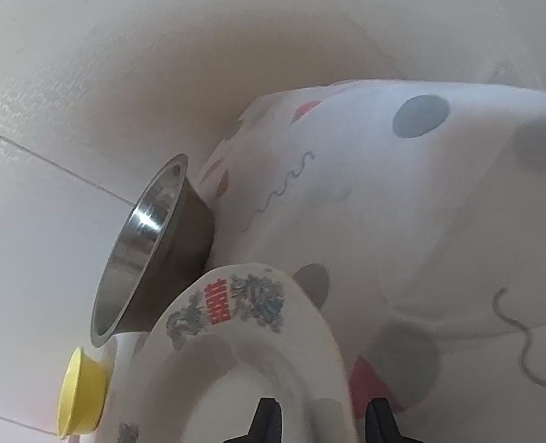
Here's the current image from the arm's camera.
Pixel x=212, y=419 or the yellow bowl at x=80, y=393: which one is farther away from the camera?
The yellow bowl at x=80, y=393.
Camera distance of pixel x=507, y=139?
11.9cm.
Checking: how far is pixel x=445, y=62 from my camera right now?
54.4cm.
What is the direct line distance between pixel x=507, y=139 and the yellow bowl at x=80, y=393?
41.5cm.
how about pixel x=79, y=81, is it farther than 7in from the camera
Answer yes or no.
Yes.
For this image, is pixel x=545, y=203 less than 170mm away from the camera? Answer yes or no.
Yes.
